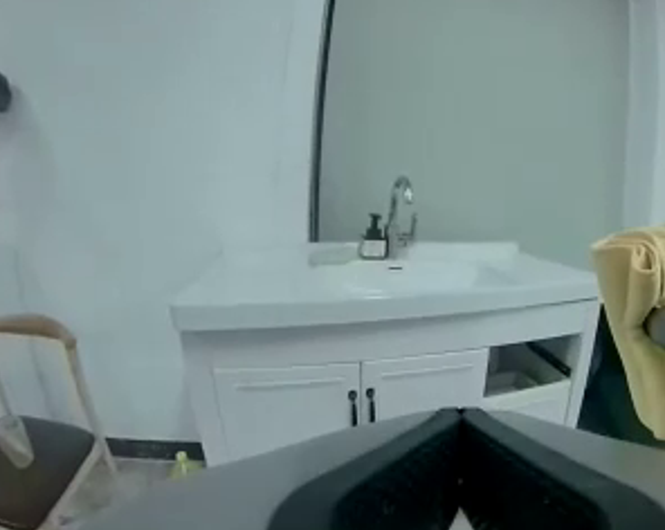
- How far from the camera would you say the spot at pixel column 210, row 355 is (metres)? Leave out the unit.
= 0.676
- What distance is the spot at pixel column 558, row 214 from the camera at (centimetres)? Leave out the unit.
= 126.2
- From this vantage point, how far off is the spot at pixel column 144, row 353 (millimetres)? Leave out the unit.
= 1195
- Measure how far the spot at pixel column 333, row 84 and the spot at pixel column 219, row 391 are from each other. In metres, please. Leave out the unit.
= 1.005
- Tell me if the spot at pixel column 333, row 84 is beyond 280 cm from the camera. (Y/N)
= N
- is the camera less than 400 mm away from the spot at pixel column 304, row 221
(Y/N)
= N
